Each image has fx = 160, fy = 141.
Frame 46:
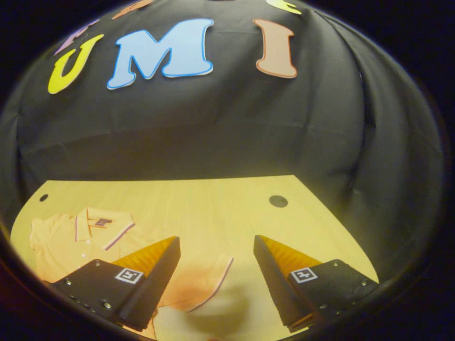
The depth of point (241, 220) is 0.311 m.
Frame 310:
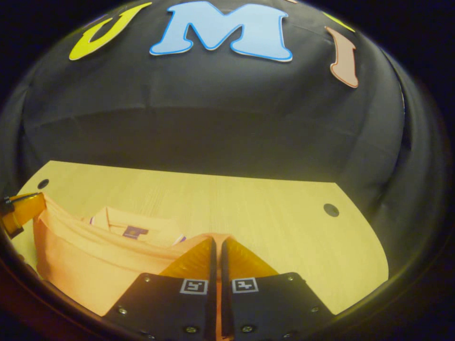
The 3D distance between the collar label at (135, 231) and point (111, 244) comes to 0.051 m.
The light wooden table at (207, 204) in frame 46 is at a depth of 0.356 m.
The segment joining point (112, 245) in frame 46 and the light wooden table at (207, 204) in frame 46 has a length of 0.251 m.
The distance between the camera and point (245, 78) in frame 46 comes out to 0.367 m.
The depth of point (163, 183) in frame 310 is 0.316 m.
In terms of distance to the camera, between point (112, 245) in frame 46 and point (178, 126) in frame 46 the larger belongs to point (178, 126) in frame 46.
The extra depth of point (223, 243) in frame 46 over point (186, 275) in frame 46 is 0.069 m.
